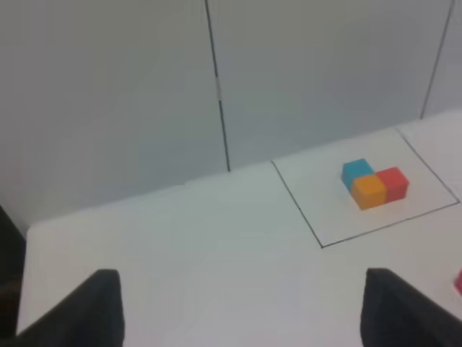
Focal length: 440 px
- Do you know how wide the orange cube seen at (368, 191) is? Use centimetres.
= 5.7
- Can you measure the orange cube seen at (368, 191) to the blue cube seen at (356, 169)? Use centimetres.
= 5.9
